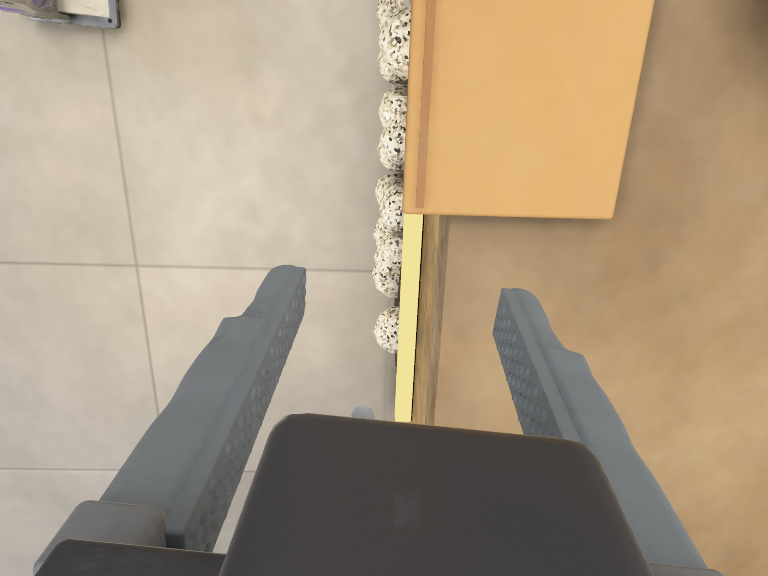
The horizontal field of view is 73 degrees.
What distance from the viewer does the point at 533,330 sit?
139mm

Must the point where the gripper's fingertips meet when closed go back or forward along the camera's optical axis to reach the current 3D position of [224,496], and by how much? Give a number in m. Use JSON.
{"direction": "back", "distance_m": 0.077}

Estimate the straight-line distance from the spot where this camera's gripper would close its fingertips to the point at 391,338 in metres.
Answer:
0.787

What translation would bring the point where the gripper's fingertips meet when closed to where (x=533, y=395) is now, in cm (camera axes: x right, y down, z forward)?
(2.9, 2.1, -4.9)

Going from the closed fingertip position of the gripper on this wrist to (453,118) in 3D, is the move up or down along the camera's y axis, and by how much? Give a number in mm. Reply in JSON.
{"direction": "up", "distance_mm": 103}

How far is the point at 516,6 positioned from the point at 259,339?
25.4cm

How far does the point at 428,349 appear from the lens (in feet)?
2.153

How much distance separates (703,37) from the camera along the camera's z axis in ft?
1.011

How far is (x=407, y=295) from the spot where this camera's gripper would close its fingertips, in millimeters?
584

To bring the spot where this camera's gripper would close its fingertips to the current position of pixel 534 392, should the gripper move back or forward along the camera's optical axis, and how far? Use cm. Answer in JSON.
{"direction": "back", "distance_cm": 4.9}

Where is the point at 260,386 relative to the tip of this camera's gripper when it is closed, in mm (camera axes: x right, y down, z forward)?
(-32, 17, -56)

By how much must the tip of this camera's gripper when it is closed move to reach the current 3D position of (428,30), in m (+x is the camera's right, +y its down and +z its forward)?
(0.019, -0.146, 0.120)

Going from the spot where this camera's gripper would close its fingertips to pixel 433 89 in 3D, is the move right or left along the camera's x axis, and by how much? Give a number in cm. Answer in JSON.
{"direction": "right", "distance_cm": 2.3}

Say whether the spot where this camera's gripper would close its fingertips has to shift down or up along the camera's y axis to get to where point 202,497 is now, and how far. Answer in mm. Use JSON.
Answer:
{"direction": "down", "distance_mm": 28}

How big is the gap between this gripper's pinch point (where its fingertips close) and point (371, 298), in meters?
1.113

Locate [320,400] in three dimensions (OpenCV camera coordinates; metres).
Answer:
(-0.168, 0.297, 1.382)

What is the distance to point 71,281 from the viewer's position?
1.250 meters

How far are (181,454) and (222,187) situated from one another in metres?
1.168

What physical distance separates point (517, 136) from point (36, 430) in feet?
5.103

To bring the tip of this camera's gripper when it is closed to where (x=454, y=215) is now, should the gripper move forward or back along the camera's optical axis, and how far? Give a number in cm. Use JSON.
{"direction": "forward", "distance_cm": 17.5}
